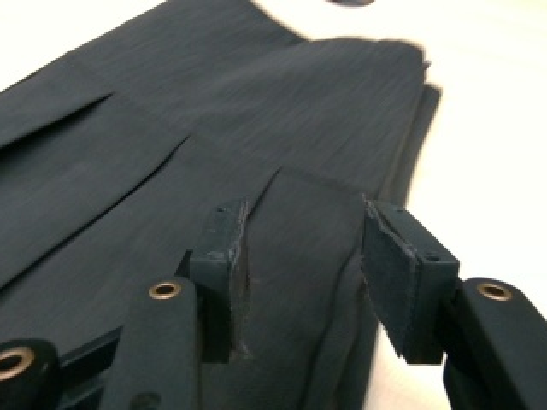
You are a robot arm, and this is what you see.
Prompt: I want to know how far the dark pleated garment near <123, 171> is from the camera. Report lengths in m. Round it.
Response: 0.19 metres

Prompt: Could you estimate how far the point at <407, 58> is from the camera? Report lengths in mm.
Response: 258 millimetres

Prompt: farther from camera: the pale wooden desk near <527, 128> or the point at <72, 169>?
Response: The pale wooden desk near <527, 128>

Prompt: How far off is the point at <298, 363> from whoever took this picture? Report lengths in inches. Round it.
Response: 5 inches

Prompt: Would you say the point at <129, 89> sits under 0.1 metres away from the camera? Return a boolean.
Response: False

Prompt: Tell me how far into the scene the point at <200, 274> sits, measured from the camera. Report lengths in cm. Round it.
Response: 7 centimetres

